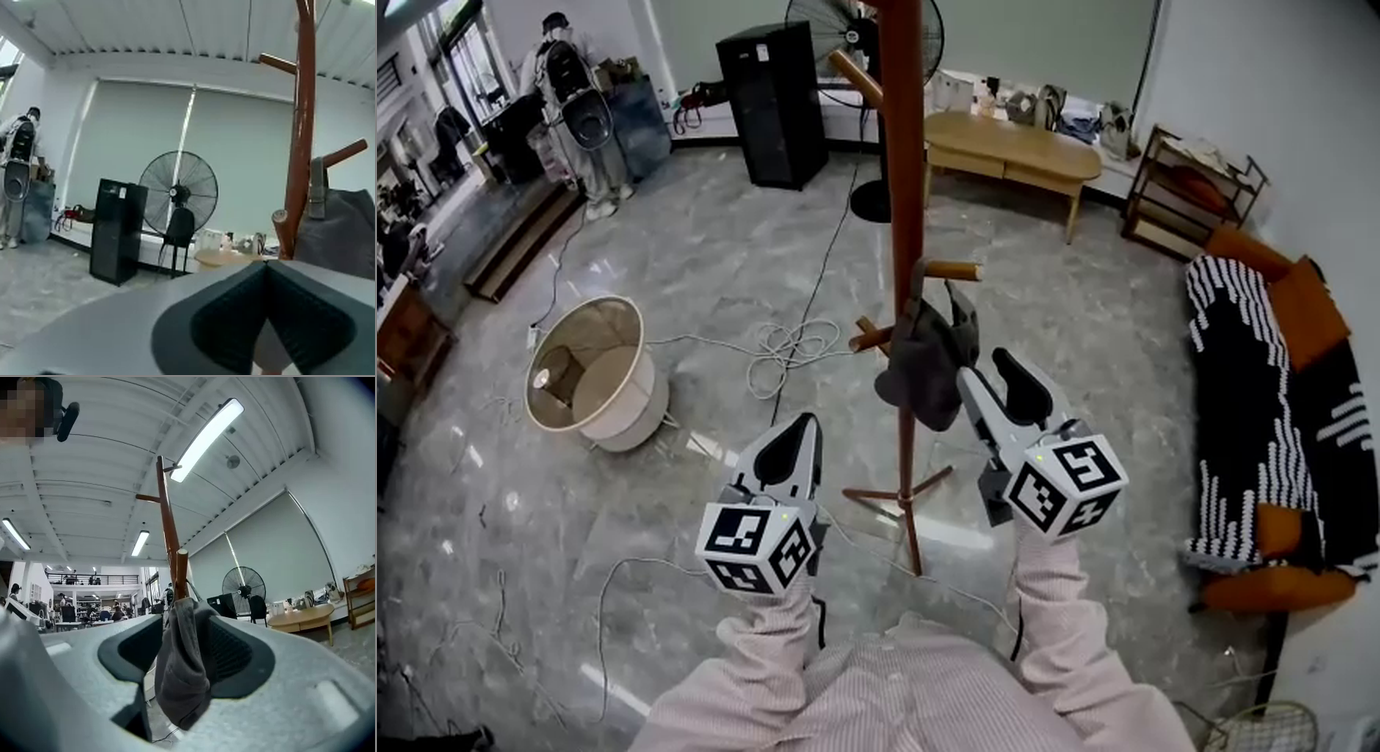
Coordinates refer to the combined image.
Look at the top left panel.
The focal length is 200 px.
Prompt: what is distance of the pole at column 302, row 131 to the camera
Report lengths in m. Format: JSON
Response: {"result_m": 0.240}

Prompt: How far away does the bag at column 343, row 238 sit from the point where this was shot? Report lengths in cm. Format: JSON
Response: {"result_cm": 16.6}

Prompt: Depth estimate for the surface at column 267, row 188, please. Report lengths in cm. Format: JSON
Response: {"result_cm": 252.3}

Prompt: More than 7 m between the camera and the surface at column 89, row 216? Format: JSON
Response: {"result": false}

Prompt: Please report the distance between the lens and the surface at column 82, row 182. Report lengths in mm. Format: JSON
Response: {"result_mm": 3123}

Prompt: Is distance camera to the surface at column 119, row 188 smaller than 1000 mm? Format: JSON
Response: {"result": false}

